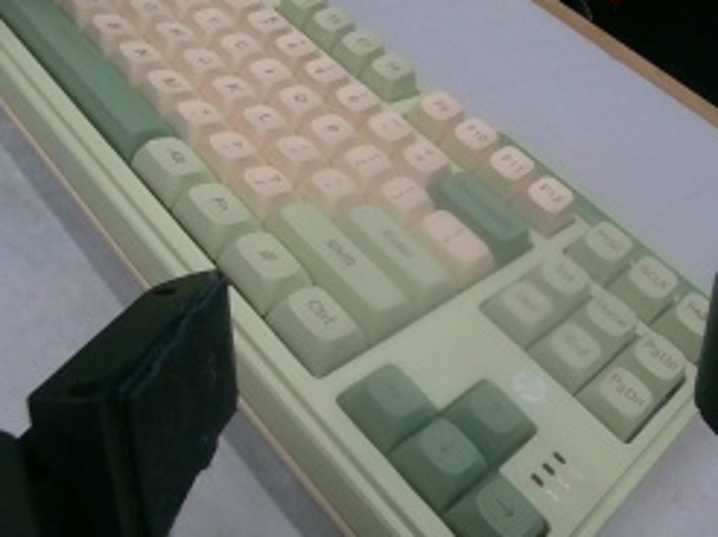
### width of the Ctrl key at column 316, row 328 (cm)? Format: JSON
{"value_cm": 2.1}

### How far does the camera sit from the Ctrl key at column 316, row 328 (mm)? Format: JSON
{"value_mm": 163}

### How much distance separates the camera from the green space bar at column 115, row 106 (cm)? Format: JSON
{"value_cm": 19.9}

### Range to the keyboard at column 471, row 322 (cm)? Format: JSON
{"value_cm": 18.8}

